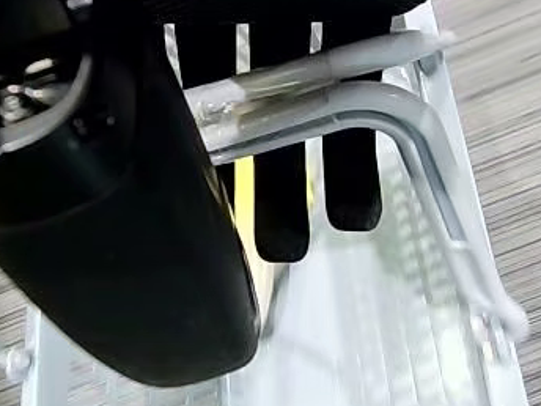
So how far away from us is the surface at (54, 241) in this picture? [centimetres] Roughly 5.9 centimeters.
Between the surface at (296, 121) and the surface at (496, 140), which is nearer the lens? The surface at (296, 121).
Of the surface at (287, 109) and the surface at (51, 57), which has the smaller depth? The surface at (51, 57).
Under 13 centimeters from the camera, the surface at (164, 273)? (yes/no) Yes.
